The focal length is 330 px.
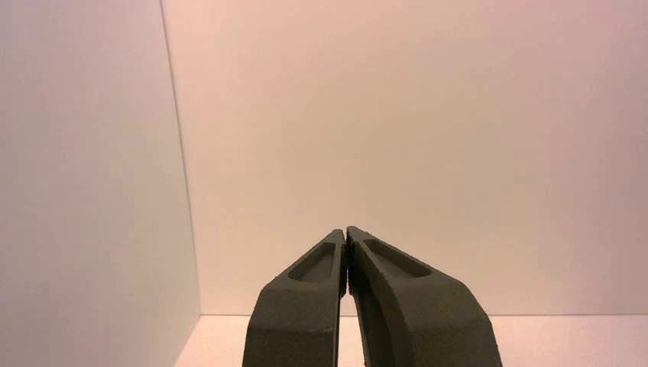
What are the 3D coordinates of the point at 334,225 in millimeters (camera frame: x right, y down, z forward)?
(22, 76, 651)

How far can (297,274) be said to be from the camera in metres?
0.09

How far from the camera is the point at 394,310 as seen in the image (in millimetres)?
76

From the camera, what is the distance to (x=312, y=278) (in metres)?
0.09

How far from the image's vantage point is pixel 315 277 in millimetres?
92

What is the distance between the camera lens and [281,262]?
0.68 m

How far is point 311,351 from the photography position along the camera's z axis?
6.8 centimetres

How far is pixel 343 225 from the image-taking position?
649mm

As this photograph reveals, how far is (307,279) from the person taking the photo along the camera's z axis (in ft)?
0.30

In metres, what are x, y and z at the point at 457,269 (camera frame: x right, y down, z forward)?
(0.270, 0.168, 0.666)

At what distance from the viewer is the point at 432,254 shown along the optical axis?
2.162 ft

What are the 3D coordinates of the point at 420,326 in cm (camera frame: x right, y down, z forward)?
(2.1, 3.0, 7.0)
